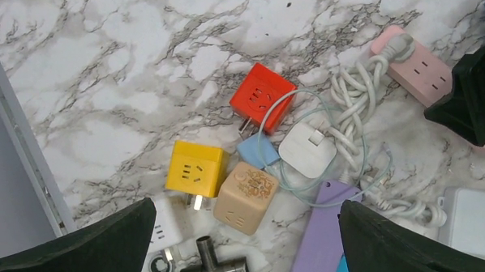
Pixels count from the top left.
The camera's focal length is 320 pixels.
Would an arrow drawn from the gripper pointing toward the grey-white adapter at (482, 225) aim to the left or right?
Right.
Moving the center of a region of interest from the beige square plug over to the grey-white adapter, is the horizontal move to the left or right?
Right.
